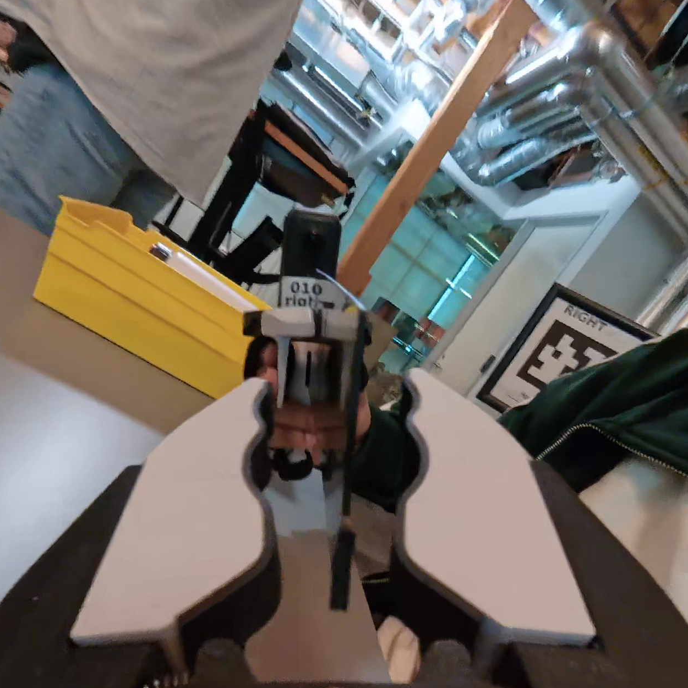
camera distance difference the point at x=665, y=138 vs the point at x=108, y=198	1.6 metres
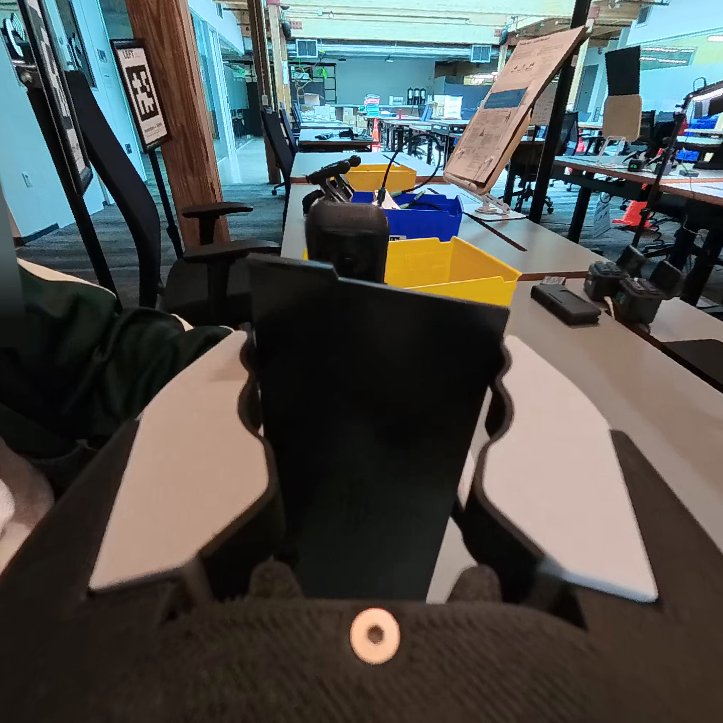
camera distance difference the point at x=135, y=227 vs the point at x=317, y=574	0.9 metres
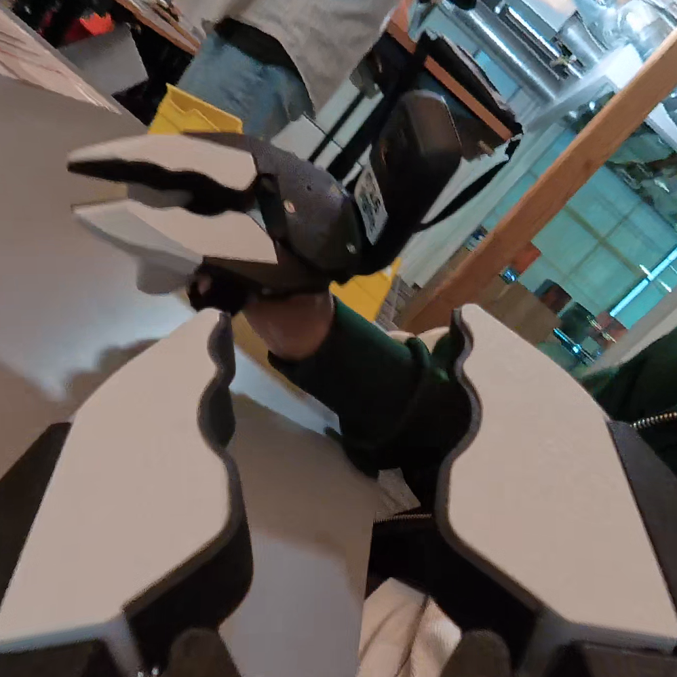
camera distance difference the point at x=449, y=74 vs the point at x=528, y=564	1.7 metres
